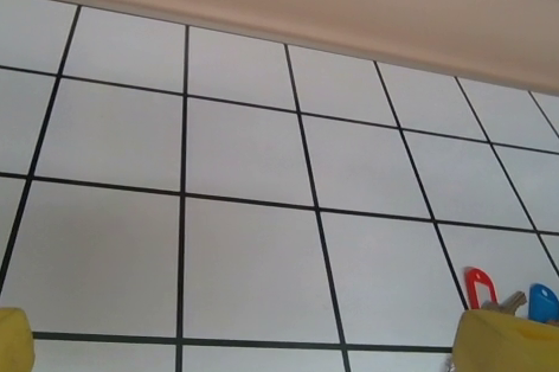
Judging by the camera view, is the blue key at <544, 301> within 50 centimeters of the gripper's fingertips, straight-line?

Yes.

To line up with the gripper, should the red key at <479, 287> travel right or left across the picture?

Left.

